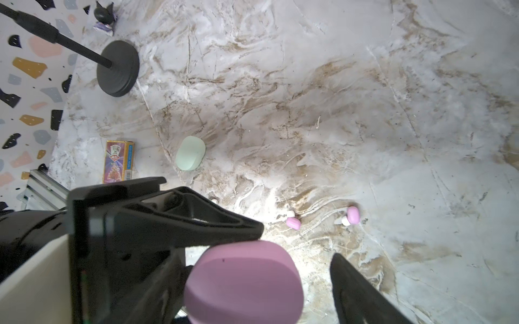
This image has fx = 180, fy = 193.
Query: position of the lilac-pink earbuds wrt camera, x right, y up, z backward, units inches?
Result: (2.2, -3.4, -10.5)
